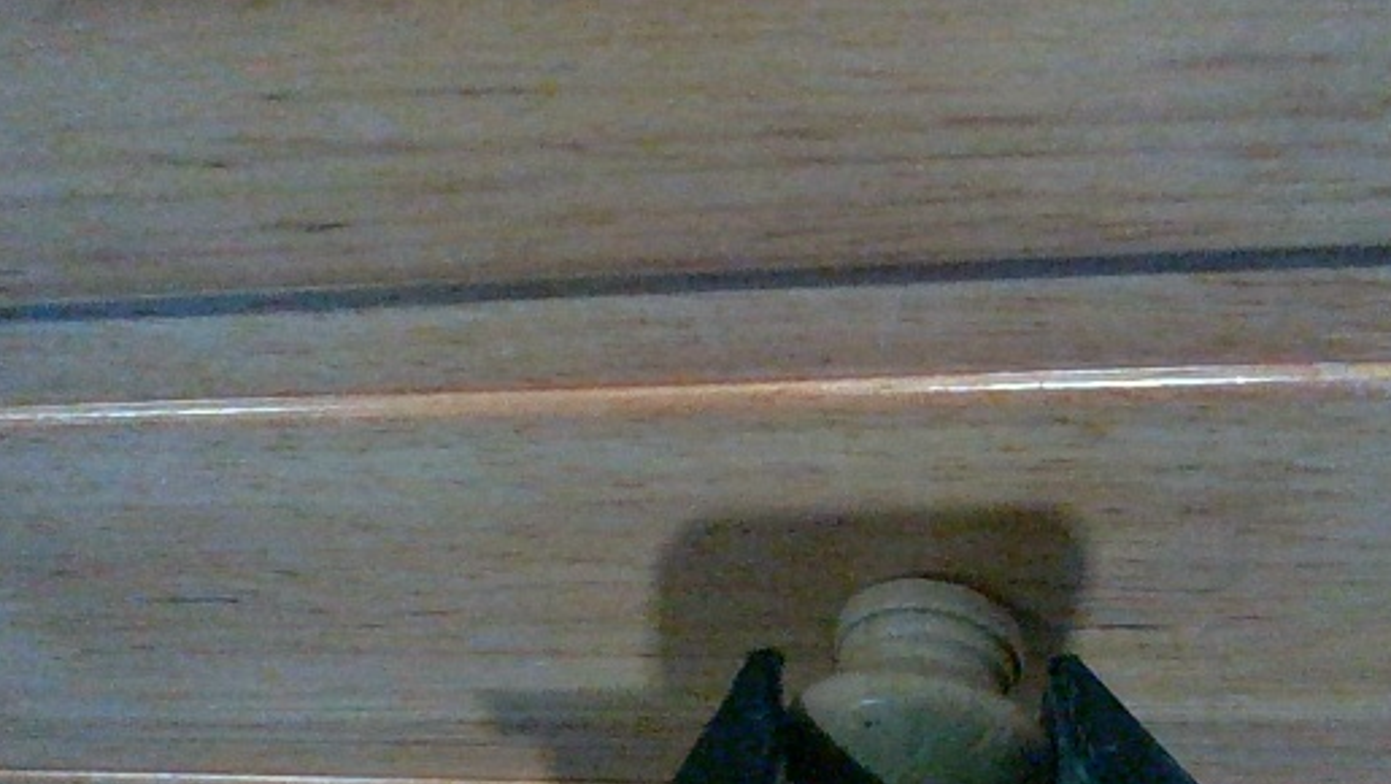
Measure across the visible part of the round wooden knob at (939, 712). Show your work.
Real size ≈ 2.0 cm
Endpoints: (792, 712), (1022, 712)
Size in pixels = 1022 − 792 = 230 px
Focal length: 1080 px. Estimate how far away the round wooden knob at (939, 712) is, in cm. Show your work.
Distance = focal length × real size / size in pixels = 1080 × 2.0 / 230 = 9.4 cm
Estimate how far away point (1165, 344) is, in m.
0.079
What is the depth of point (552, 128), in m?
0.069
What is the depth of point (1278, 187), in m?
0.069
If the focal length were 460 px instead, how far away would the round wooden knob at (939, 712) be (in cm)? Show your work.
Distance = focal length × real size / size in pixels = 460 × 2.0 / 230 = 4.0 cm
